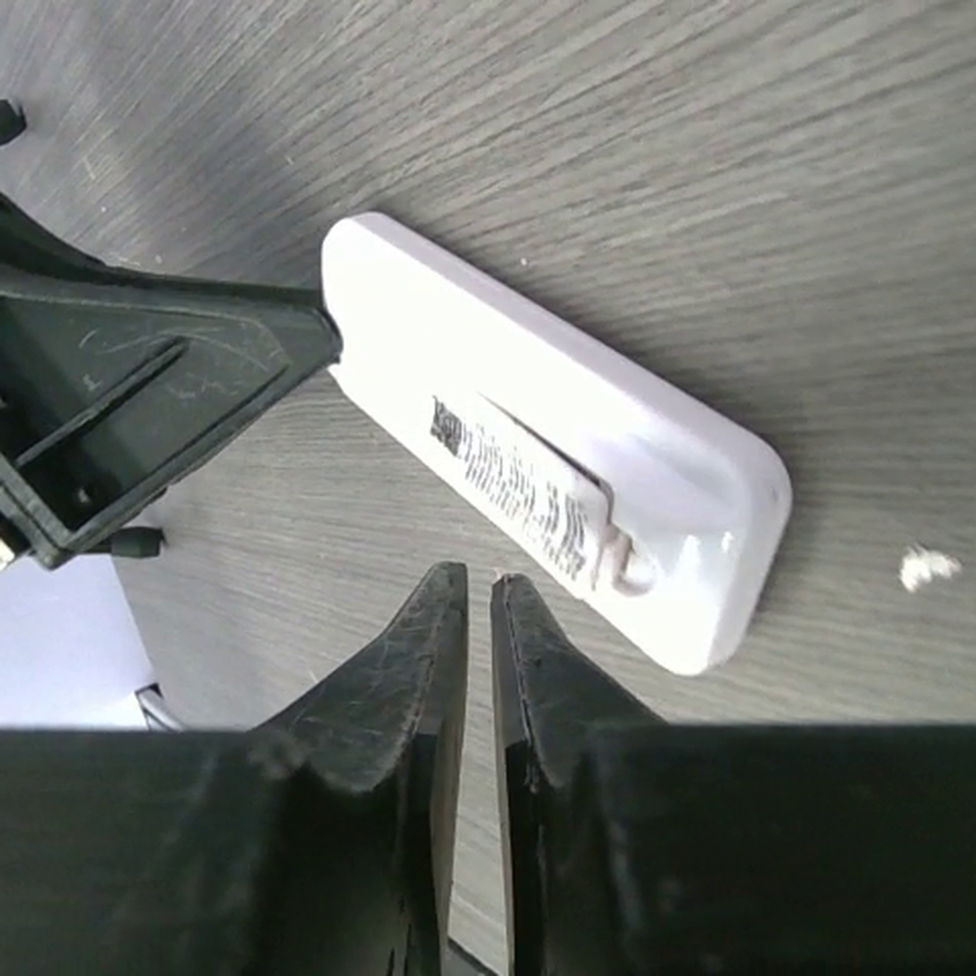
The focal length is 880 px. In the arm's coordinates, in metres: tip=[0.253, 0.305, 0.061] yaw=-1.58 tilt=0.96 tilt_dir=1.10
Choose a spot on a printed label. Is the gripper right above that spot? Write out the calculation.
Printed label: pixel (513, 472)
Going straight down, the gripper lands at: (586, 541)
Offset right in the picture ≈ -0.021 m
Offset up in the picture ≈ 0.006 m
Picture right, in the arm's axes = (cos(yaw), sin(yaw)) = (cos(-1.58), sin(-1.58)) = (-0.009, -1.000)
Picture up, in the arm's axes = (-sin(yaw), cos(yaw)) = (1.000, -0.009)
Move = offset right × picture right + offset up × picture up = -0.021 × (-0.009, -1.000) + 0.006 × (1.000, -0.009) = (0.006, 0.021) m
Target = tip + move = (0.253, 0.305) + (0.006, 0.021) = (0.259, 0.326) m
Distance to move = √(0.006² + 0.021²) = 0.022 m
Lined up (within 0.02 m)? 0.022 ≥ 0.02, so no
